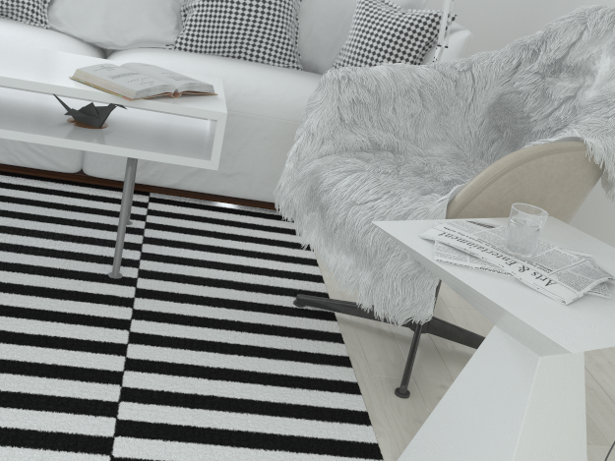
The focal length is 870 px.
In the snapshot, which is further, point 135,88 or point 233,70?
point 233,70

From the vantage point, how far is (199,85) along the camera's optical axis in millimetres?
2404

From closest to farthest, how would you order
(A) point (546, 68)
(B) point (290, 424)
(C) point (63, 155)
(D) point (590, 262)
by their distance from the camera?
(D) point (590, 262) → (B) point (290, 424) → (A) point (546, 68) → (C) point (63, 155)

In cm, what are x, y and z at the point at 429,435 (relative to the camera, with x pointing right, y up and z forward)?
(24, -41, 175)

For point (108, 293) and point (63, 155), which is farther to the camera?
point (63, 155)

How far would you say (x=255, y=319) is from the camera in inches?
92.4

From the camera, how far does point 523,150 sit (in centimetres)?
188

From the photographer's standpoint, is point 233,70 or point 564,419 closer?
point 564,419

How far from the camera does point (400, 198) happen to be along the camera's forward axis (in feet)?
6.61

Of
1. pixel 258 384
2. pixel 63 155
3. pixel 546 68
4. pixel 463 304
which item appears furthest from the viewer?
pixel 63 155

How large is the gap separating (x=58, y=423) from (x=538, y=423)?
36.7 inches

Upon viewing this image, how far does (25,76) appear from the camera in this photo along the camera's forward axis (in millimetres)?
2242

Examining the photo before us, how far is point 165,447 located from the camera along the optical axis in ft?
5.70

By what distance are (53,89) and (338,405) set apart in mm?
1065

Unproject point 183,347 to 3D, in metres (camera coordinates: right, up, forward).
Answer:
(-0.30, -0.29, 2.13)

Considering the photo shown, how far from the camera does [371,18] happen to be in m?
3.24

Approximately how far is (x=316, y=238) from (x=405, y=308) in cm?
36

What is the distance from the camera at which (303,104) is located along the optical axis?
308cm

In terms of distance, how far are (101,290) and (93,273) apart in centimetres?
11

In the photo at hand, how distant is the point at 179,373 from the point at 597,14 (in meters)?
1.46

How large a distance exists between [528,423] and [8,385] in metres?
1.06

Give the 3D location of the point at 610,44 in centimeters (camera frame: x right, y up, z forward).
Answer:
(80, 49, 230)

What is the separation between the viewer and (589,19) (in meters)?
2.37
